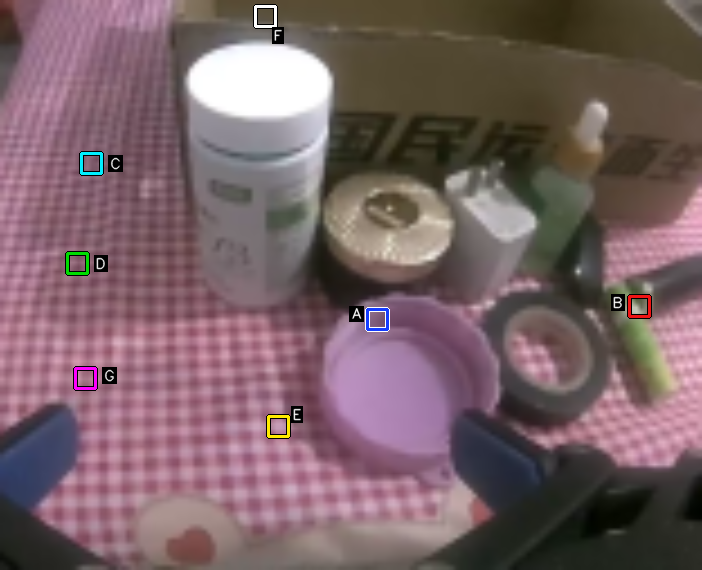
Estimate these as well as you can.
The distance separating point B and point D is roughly 28.9cm.
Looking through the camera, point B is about 28.3cm away.
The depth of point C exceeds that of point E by 8.4cm.
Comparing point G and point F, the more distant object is point F.
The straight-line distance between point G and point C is 14.3cm.
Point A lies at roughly 25.2cm from the camera.
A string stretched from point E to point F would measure 32.6cm.
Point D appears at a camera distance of 26.5cm.
